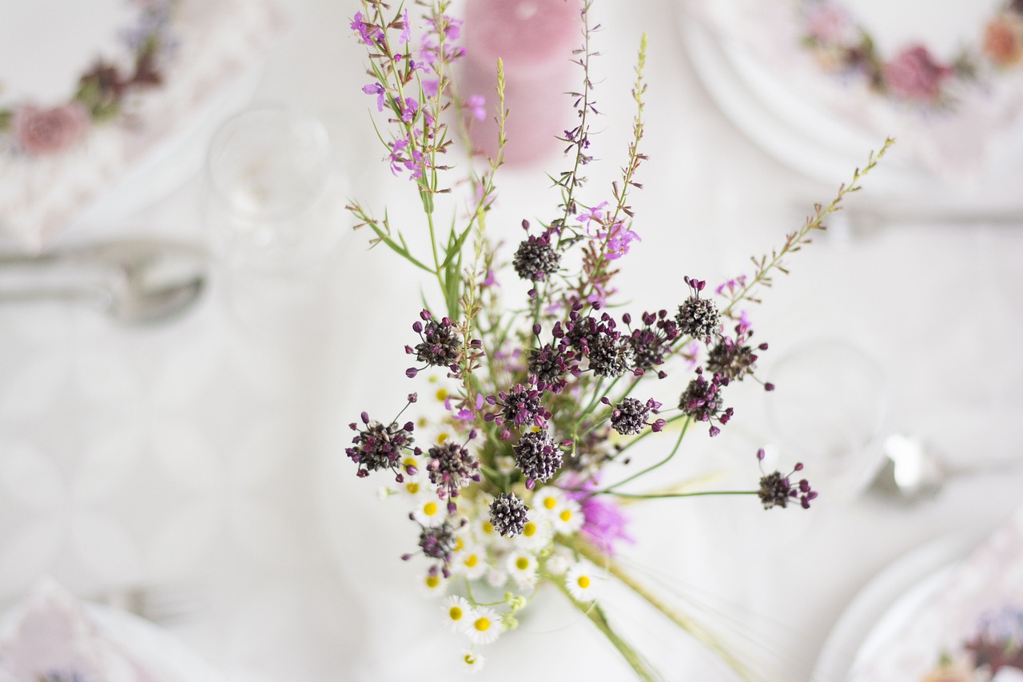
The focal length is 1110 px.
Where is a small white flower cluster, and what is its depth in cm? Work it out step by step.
Location: (495, 557)
Opposite edges: (380, 493), (591, 600)
Apparent span = √((591 − 380)² + (600 − 493)²) = 237 px
Actual span ≈ 8.7 cm
Depth = focal length × actual span / apparent span = 1110 × 8.7 / 237 = 40.7 cm
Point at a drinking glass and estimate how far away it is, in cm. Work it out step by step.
Location: (269, 190)
Opposite edges: (269, 269), (271, 109)
Apparent span = √((271 − 269)² + (269 − 109)²) = 160 px
Actual span ≈ 8.0 cm
Depth = focal length × actual span / apparent span = 1110 × 8.0 / 160 = 55.5 cm
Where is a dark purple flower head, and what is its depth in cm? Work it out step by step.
Location: (451, 470)
Opposite edges: (451, 442), (452, 513)
Apparent span = √((452 − 451)² + (513 − 442)²) = 71 px
Actual span ≈ 2.3 cm
Depth = focal length × actual span / apparent span = 1110 × 2.3 / 71 = 36.0 cm
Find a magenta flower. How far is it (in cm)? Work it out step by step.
Location: (599, 516)
Opposite edges: (571, 476), (617, 543)
Apparent span = √((617 − 571)² + (543 − 476)²) = 81 px
Actual span ≈ 3.3 cm
Depth = focal length × actual span / apparent span = 1110 × 3.3 / 81 = 45.2 cm
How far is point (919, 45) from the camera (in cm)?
59.3
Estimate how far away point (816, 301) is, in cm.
60.2
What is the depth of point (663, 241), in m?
0.59
